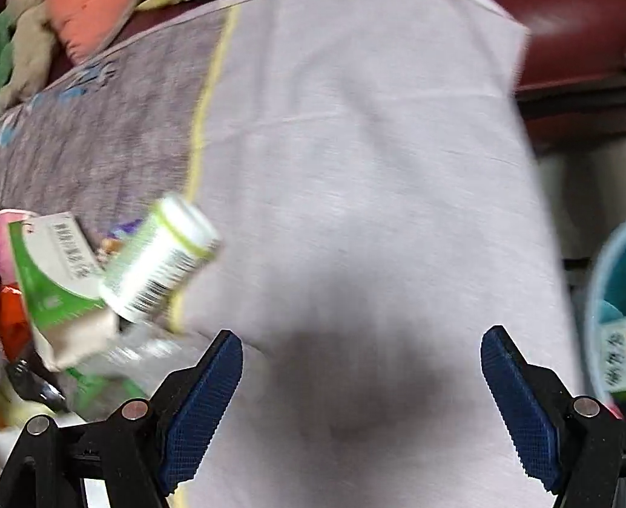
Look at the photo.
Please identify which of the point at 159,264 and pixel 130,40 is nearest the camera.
Closer: the point at 159,264
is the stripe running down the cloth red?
No, it's yellow.
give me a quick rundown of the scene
A pale greyish cloth covers most of the view, with a clutter of packaging on its left side, including a white and green cylinder and a carton. Soft toys and dark red upholstery show along the top, and a blue-green container is partly visible at the right. Two gripper fingers reach in from the bottom.
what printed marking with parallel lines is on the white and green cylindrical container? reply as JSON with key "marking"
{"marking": "barcode"}
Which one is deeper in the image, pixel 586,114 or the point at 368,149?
Pixel 586,114 lies farther out.
